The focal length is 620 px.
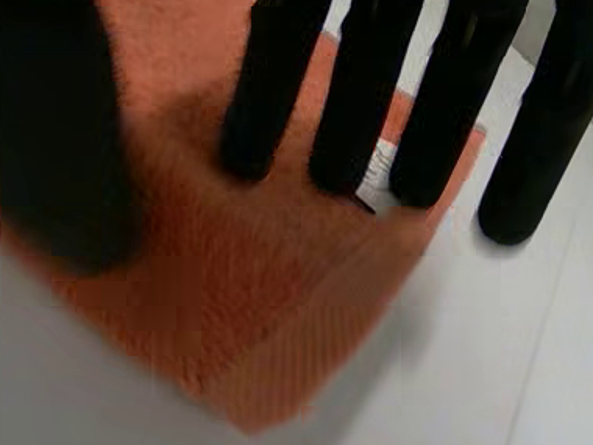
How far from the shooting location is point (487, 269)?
24.0 centimetres

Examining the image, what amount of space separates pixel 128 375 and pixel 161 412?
0.010 m

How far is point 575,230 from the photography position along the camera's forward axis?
327 millimetres

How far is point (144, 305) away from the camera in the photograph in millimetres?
128

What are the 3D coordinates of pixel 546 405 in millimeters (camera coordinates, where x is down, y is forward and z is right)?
(61, 202, 84)

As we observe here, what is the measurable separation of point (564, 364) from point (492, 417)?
0.200 feet

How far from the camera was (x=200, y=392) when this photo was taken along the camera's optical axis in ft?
0.419

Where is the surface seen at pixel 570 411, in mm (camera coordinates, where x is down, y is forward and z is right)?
(65, 208, 95)

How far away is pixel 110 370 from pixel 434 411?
9.2cm

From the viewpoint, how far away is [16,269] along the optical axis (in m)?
0.124

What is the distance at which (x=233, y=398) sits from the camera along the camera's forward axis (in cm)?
12.9

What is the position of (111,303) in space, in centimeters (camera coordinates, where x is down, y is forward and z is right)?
(1.7, 12.7, -3.9)

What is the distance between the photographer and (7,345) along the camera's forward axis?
113mm

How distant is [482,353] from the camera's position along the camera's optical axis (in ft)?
0.658

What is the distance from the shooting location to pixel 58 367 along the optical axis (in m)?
0.116
